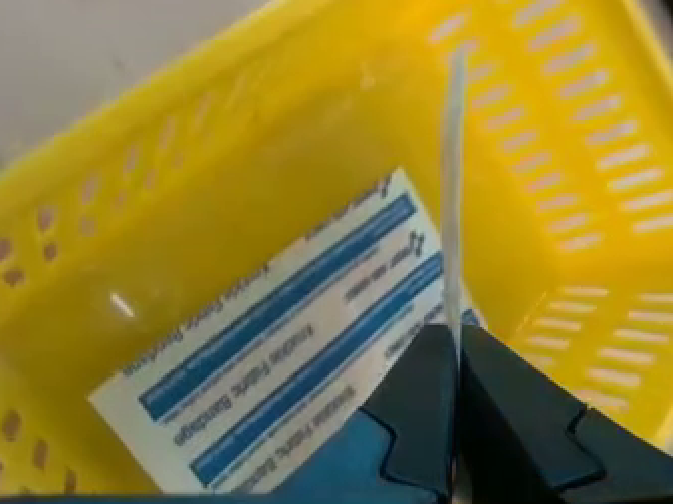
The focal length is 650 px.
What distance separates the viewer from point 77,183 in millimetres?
86

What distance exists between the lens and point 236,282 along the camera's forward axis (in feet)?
0.482

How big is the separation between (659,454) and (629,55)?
0.108 meters

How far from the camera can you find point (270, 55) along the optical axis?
101mm

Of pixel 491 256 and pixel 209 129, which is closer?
pixel 209 129

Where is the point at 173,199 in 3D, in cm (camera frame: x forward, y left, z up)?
(14.2, 3.4, 1.1)

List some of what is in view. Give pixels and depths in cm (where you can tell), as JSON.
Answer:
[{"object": "blue-striped strip", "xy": [286, 326], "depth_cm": 14.9}, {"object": "thin white strip", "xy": [455, 193]}, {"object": "yellow basket", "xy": [571, 131], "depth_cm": 16.2}]

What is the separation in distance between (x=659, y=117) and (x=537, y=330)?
0.066 m

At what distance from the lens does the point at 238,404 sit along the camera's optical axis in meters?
0.142

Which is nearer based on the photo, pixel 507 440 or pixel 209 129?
pixel 507 440

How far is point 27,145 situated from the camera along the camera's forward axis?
13.3 centimetres

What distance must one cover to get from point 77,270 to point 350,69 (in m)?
0.078

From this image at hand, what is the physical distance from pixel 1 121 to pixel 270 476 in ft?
0.294

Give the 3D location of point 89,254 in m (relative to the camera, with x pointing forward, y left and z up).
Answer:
(0.133, 0.048, 0.000)

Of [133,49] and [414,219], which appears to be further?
[414,219]

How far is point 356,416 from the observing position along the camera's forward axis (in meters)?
0.073

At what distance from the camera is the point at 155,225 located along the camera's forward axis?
14.0 cm

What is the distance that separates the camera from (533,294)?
18.7 cm
